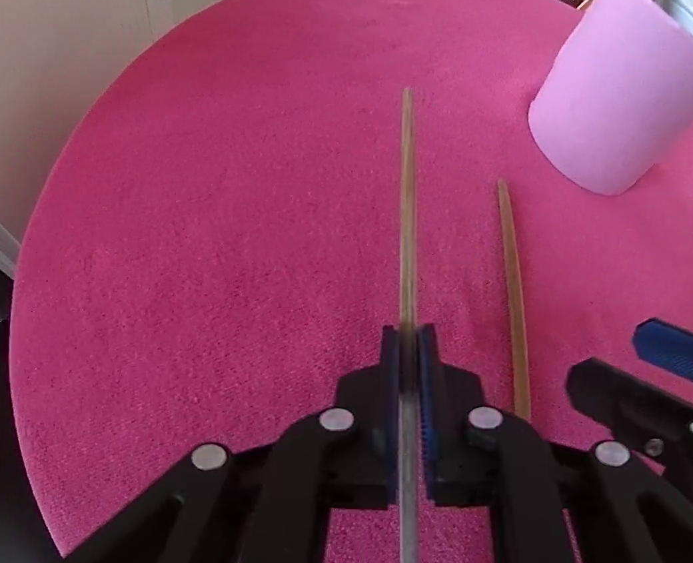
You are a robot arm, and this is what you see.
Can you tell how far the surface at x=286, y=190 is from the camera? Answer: 17.3 cm.
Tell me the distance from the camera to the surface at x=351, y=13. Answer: 23.0 cm.
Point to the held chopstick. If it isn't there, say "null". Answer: x=408, y=216
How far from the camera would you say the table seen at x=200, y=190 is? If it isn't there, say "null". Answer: 16.7 cm.
